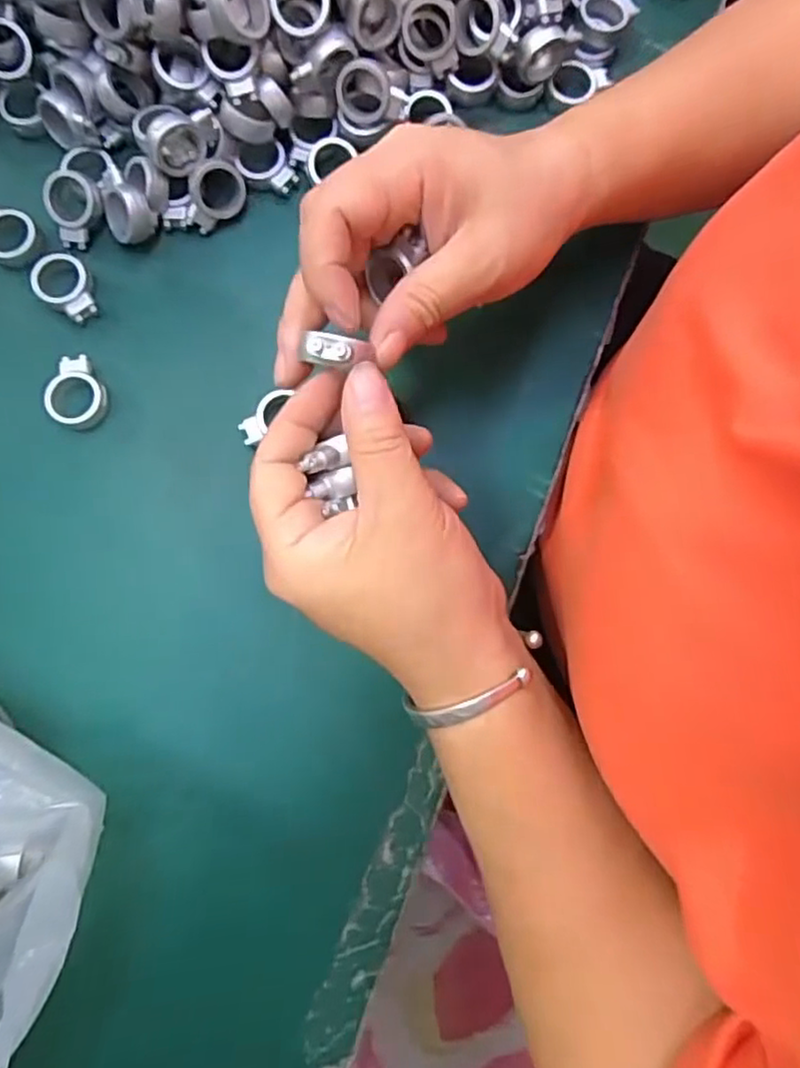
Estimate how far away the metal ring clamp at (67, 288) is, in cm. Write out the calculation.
Edges: (70, 253), (70, 320)
Real span ≈ 3.2 cm
Apparent span = 320 - 253 = 67 px
Focal length ≈ 660 px
Depth = focal length · real span / apparent span = 660 · 3.2 / 67 = 31.5 cm
